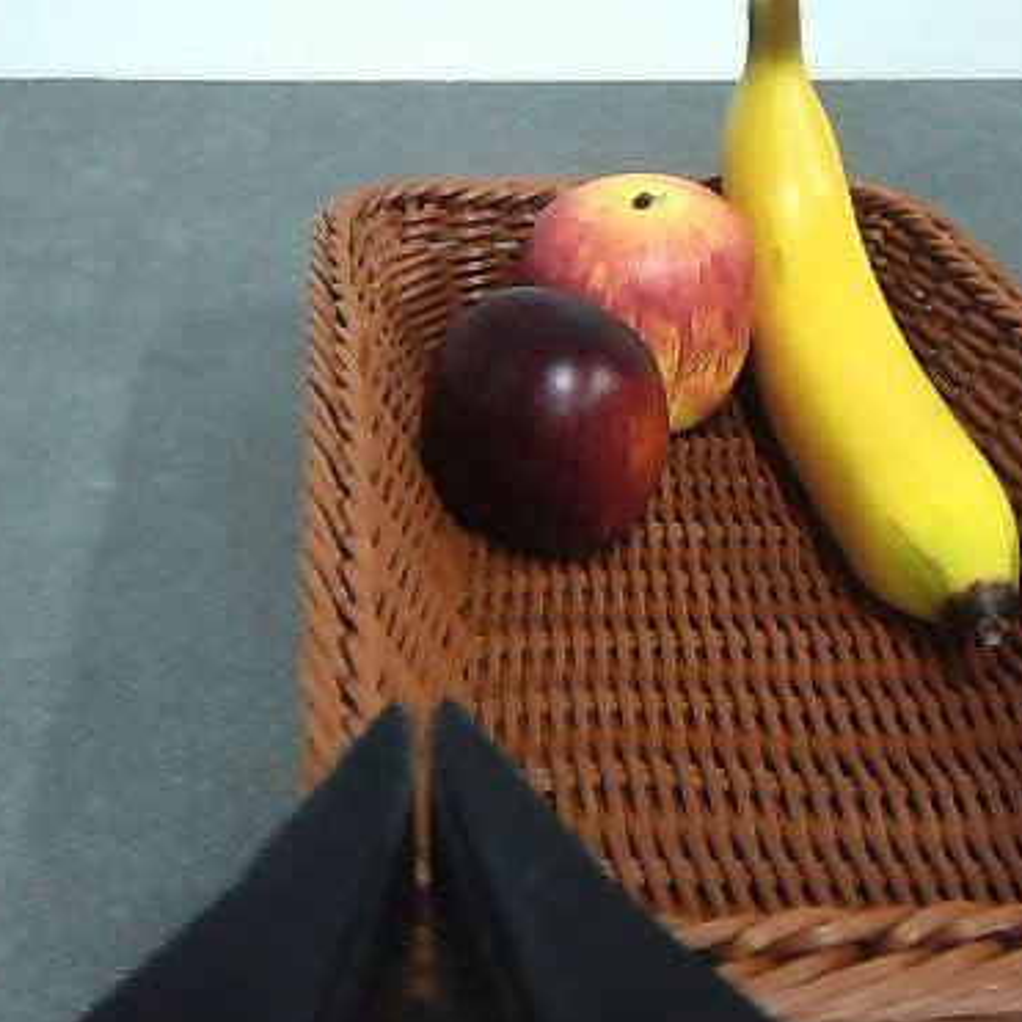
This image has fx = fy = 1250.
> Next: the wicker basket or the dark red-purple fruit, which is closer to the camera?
The wicker basket
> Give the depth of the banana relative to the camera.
291 mm
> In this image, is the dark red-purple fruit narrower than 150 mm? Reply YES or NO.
YES
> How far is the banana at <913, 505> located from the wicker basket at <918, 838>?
76 mm
